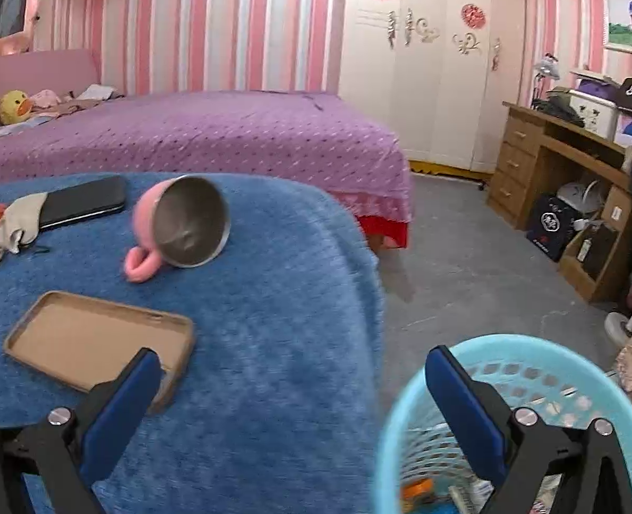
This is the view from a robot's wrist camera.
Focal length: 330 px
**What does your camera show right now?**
Your two gripper fingers are in a bedroom, near a blue cloth-covered surface holding a tipped pink mug and a tan tray, with a light blue basket to the right and a bed, wardrobe and desk behind.

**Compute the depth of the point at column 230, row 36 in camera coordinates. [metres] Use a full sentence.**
In camera coordinates, the point at column 230, row 36 has a depth of 2.26 m.

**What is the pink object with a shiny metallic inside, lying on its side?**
A mug

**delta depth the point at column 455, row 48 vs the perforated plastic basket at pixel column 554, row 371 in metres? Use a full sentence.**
Along the depth axis, the point at column 455, row 48 lies beyond the perforated plastic basket at pixel column 554, row 371 by 1.72 m.

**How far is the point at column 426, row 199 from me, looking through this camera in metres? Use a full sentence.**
The distance from the camera to the point at column 426, row 199 is 1.98 m.

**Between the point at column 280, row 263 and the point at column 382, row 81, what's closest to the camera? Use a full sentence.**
In the depth comparison of the point at column 280, row 263 and the point at column 382, row 81, the closer one is the point at column 280, row 263.

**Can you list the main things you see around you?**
Mug, tray, dark flat case, basket, bed, wardrobe, desk

